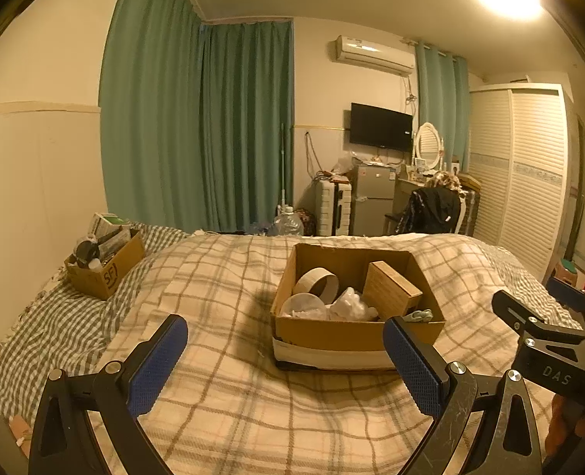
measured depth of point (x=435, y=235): 57.9 cm
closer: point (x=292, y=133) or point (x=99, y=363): Point (x=99, y=363)
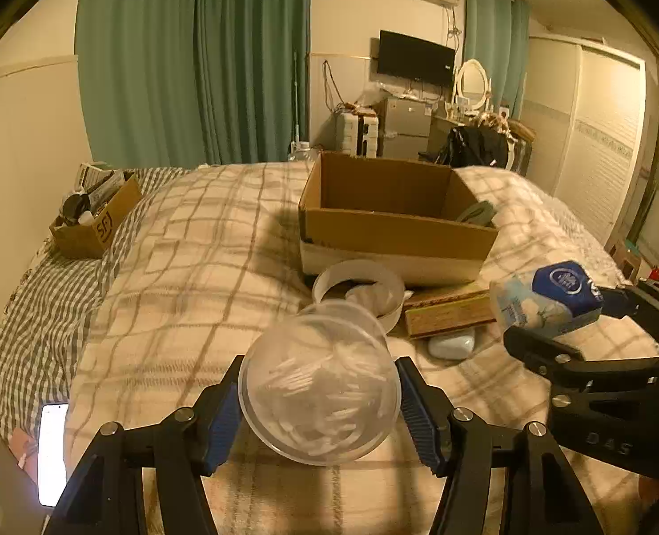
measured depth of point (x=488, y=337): 24.5 cm
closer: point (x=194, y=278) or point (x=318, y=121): Point (x=194, y=278)
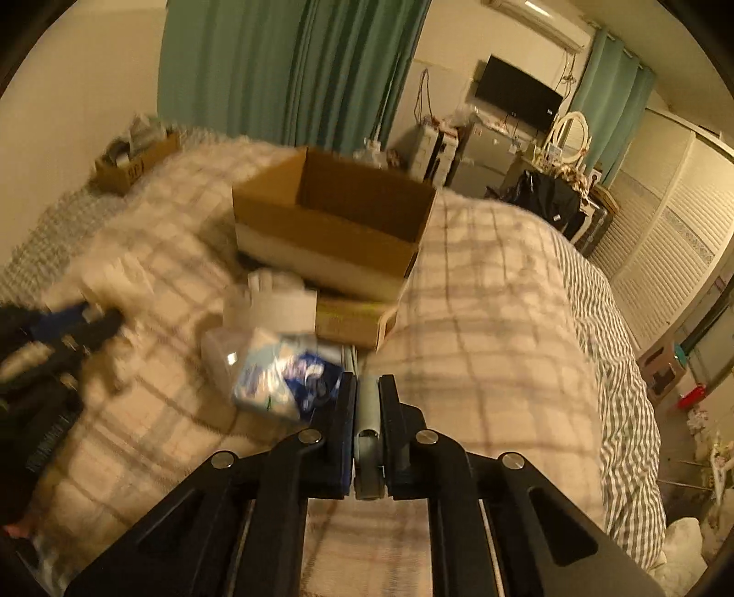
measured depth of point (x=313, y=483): 5.9 cm
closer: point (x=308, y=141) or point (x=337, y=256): Point (x=337, y=256)
